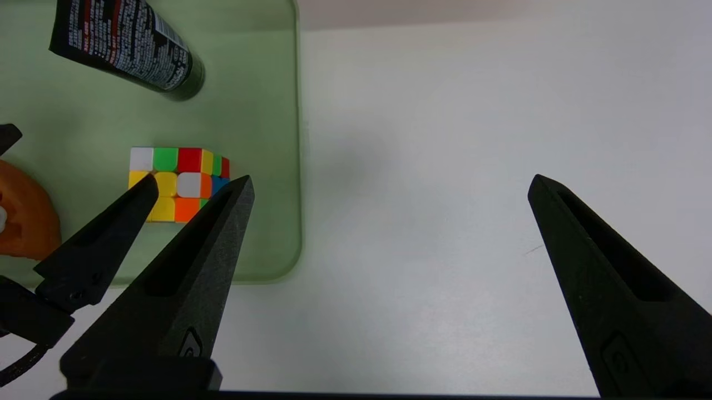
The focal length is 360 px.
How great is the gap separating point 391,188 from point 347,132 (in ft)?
0.207

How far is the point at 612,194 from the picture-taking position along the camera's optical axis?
31.2 centimetres

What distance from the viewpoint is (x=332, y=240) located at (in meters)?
0.316

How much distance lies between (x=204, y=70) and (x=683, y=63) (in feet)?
1.408

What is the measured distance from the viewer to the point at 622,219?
1.019ft

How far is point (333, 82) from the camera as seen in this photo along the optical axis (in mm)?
325

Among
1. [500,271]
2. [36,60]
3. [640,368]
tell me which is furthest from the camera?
[36,60]

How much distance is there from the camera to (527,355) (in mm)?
305

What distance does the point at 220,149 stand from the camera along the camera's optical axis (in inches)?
12.67

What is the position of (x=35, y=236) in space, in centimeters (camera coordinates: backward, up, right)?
(-29.0, -2.8, -26.3)

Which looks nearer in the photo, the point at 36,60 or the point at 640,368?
the point at 640,368

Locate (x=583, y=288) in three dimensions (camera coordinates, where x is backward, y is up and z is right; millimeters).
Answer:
(-82, -20, 51)

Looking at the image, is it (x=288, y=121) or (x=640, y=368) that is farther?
(x=288, y=121)

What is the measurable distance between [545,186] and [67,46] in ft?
0.842

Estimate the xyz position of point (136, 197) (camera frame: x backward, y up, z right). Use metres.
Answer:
(-0.191, 0.003, -0.119)

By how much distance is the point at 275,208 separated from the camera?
31.8 cm

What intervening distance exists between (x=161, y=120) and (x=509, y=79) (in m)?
0.316

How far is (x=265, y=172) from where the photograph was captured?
12.59 inches

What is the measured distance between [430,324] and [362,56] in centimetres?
24.4

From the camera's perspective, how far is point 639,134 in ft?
1.035

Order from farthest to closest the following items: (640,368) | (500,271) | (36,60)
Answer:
(36,60), (500,271), (640,368)

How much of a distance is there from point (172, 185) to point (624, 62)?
1.298ft
